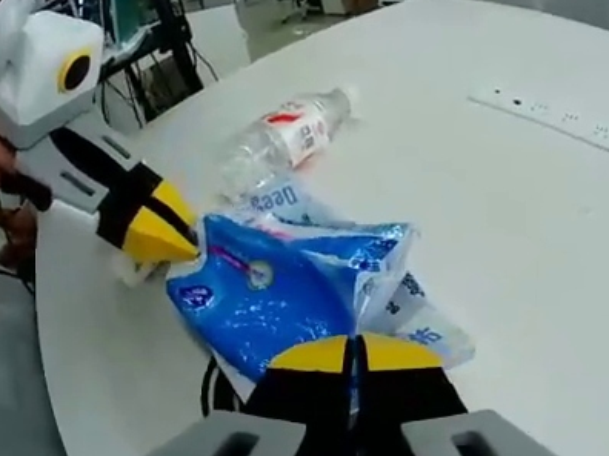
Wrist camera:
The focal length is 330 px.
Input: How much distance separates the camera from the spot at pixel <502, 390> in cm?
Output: Around 14.3 cm.
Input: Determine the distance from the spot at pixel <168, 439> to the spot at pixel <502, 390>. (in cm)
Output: Around 21.3 cm.
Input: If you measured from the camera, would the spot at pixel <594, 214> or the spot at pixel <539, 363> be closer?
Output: The spot at pixel <539, 363>.
